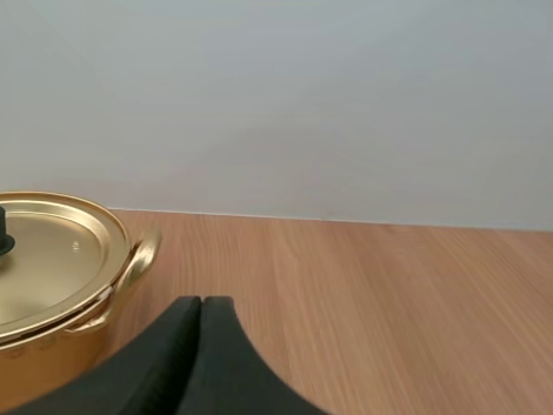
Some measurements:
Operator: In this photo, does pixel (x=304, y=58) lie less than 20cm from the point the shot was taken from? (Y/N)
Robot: N
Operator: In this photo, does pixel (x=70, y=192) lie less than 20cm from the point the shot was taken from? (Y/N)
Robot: N
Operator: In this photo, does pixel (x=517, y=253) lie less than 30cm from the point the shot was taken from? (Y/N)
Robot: N
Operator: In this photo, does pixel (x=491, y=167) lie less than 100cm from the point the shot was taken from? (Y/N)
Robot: Y
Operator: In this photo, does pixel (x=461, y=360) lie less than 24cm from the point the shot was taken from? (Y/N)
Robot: N
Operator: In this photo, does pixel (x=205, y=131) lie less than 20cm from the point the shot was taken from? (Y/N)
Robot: N
